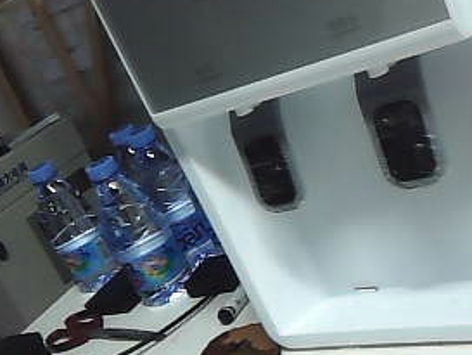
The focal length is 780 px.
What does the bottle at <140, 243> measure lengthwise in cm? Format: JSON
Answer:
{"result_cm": 16}
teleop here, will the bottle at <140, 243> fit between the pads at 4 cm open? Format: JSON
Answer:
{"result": false}
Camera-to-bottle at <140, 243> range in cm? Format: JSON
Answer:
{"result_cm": 81}
